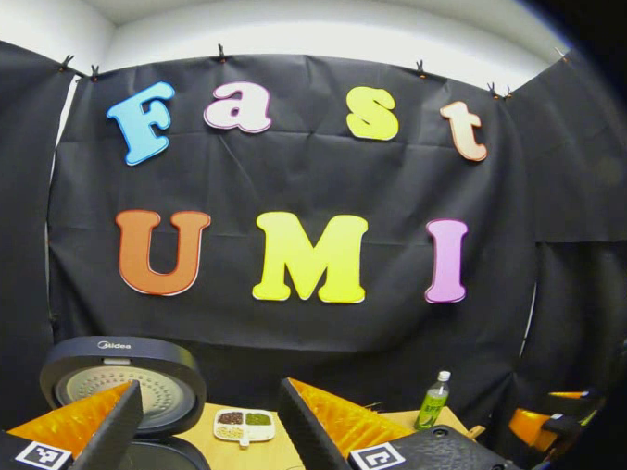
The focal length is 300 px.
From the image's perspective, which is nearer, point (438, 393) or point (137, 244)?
point (438, 393)

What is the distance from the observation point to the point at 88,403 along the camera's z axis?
7.8 cm

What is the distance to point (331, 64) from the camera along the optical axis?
0.901 meters

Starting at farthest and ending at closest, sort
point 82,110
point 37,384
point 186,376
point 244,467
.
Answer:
point 82,110
point 37,384
point 244,467
point 186,376

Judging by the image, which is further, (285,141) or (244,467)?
(285,141)

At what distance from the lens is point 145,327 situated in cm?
75.9

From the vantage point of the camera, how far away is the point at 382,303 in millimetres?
860

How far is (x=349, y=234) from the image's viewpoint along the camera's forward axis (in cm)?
87.0

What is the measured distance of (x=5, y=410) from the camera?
380 millimetres

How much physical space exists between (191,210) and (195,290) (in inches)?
10.95

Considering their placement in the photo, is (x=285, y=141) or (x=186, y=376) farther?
(x=285, y=141)

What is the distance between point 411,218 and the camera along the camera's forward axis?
0.893 meters

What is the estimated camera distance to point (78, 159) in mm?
758

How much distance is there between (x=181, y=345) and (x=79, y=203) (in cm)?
64.8

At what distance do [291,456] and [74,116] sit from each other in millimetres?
1394

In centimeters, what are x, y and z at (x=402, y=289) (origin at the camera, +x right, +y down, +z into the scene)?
(28.0, 17.7, 86.9)

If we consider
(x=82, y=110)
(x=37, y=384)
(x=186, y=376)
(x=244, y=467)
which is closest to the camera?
(x=186, y=376)

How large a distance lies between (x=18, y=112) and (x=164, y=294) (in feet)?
2.897

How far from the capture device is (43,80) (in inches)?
22.74

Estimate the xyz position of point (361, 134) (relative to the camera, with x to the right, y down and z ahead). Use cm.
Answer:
(16.9, -35.5, 88.5)

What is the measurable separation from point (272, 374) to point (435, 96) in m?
1.222

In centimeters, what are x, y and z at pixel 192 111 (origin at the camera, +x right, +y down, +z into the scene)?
(-36.9, -48.0, 84.7)

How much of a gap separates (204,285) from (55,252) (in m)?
0.557
